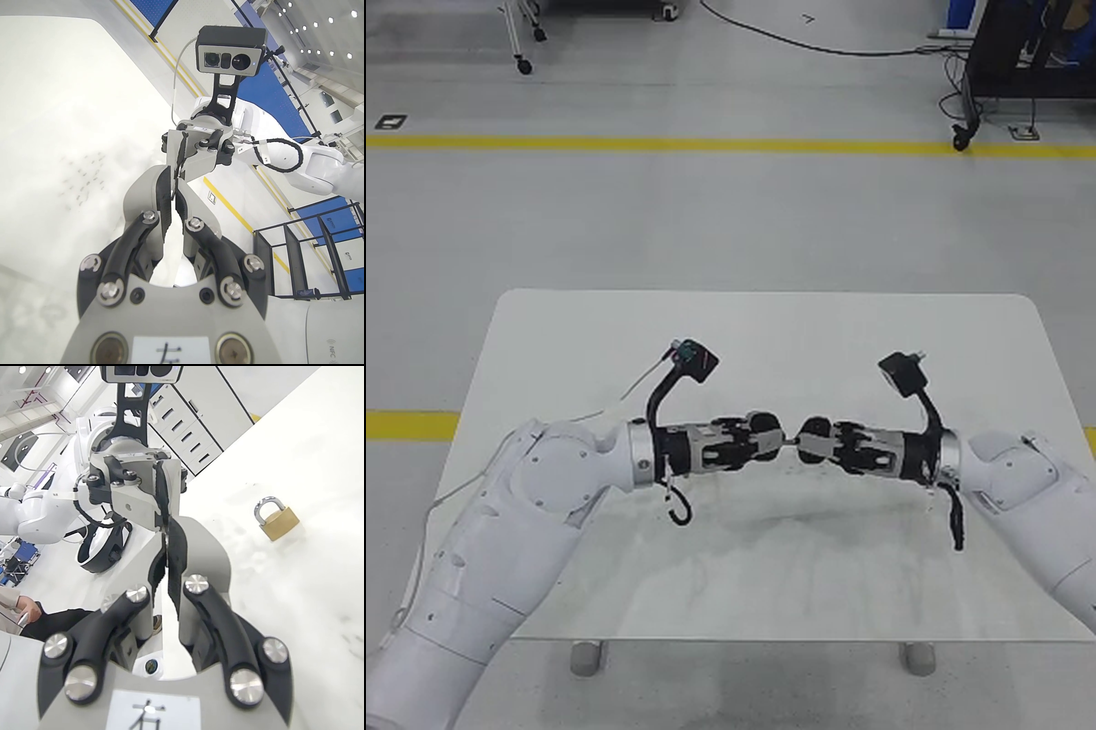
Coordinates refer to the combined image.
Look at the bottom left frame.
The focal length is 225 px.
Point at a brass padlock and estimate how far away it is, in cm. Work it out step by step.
Pixel: (277, 522)
Edge pixels: (260, 526), (286, 506)
Size in pixels = √((286 − 260)² + (526 − 506)²) = 33 px
Real size ≈ 4.1 cm
Distance = focal length × real size / size in pixels = 225 × 4.1 / 33 = 28.0 cm
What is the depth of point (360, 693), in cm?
15.7
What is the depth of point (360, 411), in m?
0.329
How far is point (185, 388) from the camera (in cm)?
183.2
